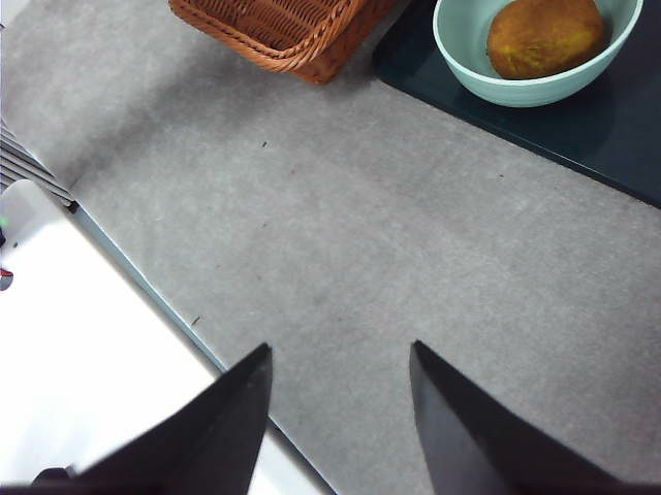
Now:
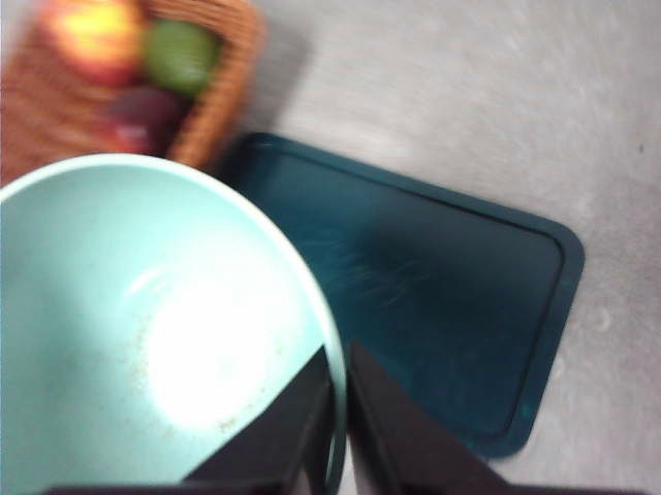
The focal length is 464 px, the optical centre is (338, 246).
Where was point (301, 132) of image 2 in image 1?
out of view
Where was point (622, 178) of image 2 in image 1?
out of view
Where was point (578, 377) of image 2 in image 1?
out of view
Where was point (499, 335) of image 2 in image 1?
out of view
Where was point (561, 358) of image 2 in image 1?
out of view
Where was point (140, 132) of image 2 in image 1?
out of view
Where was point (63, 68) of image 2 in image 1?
out of view
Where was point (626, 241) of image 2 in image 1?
out of view
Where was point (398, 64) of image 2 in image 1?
out of view
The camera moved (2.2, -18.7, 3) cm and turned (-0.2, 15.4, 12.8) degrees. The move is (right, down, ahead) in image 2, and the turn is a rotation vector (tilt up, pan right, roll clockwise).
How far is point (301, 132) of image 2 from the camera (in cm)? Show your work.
Match in image 1: out of view, so can't triangulate
Depth ~ 37.2 cm
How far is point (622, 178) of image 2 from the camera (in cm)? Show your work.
Match in image 1: out of view, so can't triangulate
Depth ~ 32.1 cm
